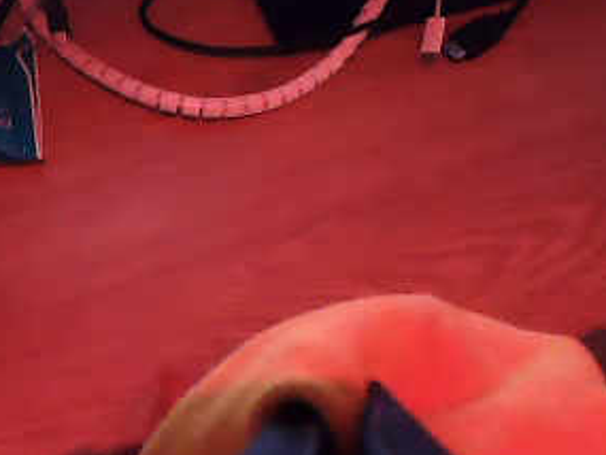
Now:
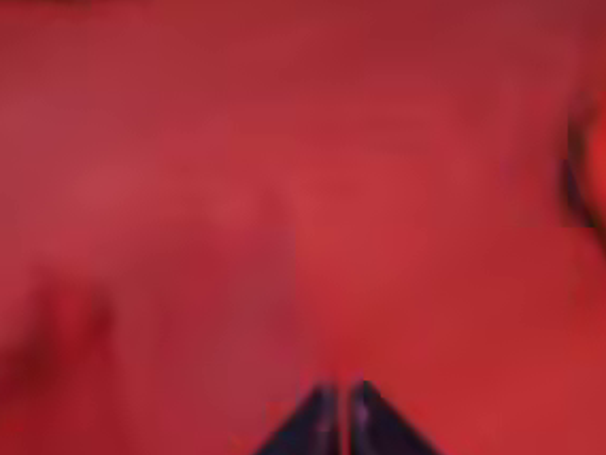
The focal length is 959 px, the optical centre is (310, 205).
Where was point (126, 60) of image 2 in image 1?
[235, 180]
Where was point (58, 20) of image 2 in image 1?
[187, 138]
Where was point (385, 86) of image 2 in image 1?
[428, 226]
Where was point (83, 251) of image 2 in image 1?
[192, 339]
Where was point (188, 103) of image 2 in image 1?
[278, 223]
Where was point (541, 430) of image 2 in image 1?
out of view
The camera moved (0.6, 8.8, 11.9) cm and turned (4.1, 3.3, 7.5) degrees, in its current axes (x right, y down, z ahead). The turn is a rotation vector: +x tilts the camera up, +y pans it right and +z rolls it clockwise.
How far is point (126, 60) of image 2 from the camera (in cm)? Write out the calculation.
In image 1: (235, 180)
Lens distortion: small
With the camera's turn undone = (235, 180) rotated by (-4.1, -3.3, -7.5) degrees = (181, 262)
Shift in y = 262 - 60 = 202 px
Pixels from centre = 262 - 205 = 57 px
Depth = (focal length * move down - pixels from centre * move ahead) / shift = (959 * 8.8 - 57 * 11.9) / 202 = (8439.2 - 678.3) / 202 = 7760.9 / 202 = 38.4 cm
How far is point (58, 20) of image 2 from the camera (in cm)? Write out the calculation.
In image 1: (187, 138)
Lens distortion: small
With the camera's turn undone = (187, 138) rotated by (-4.1, -3.3, -7.5) degrees = (128, 227)
Shift in y = 227 - 20 = 207 px
Pixels from centre = 227 - 205 = 22 px
Depth = (focal length * move down - pixels from centre * move ahead) / shift = (959 * 8.8 - 22 * 11.9) / 207 = (8439.2 - 261.8) / 207 = 8177.4 / 207 = 39.5 cm
